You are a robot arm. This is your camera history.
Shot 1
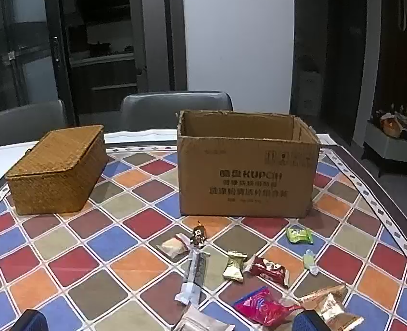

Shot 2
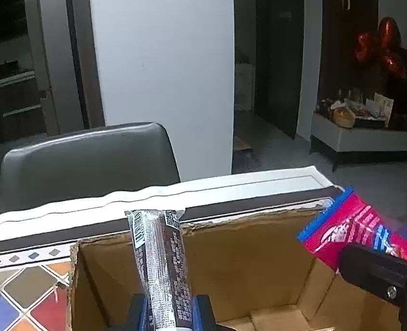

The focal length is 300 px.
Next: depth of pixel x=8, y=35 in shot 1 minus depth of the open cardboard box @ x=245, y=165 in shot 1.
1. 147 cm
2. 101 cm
2
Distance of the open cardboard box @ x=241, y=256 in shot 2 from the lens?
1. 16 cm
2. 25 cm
2
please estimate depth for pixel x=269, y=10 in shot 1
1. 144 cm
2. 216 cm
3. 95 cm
1
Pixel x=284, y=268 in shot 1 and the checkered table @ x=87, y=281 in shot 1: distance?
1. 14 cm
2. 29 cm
2
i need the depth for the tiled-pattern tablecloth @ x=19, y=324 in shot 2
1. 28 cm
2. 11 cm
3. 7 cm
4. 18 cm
1
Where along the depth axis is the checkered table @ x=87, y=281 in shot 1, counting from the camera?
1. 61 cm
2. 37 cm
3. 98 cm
2
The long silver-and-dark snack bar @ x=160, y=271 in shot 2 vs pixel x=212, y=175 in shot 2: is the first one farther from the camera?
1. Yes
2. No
2
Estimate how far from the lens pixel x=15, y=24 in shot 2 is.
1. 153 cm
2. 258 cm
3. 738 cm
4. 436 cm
2
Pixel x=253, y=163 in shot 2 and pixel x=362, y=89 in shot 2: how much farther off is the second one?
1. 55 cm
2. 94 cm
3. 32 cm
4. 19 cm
1
